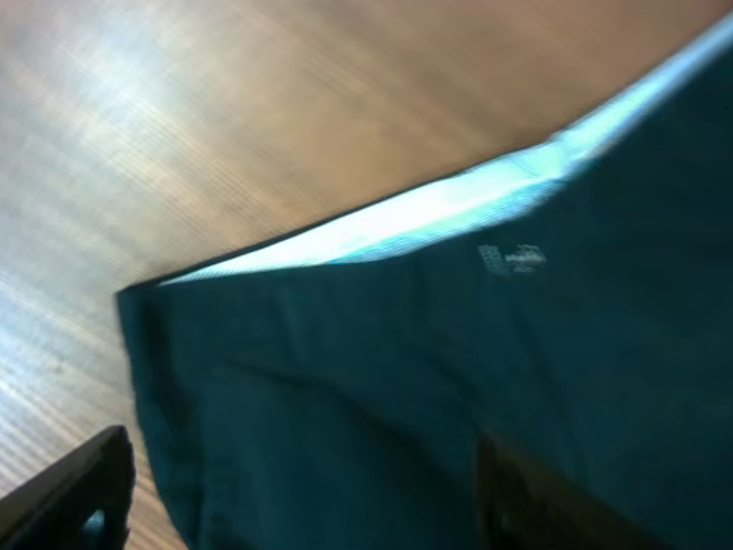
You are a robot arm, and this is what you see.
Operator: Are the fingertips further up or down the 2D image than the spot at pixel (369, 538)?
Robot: Up.
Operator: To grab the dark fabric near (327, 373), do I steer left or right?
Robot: right
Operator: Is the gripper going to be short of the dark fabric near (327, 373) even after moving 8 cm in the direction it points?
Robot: Yes.
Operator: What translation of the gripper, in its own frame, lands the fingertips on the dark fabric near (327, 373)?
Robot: Right: 1.2 cm; down: 10.1 cm; forward: 15.7 cm.
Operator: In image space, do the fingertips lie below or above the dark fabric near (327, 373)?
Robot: Below.
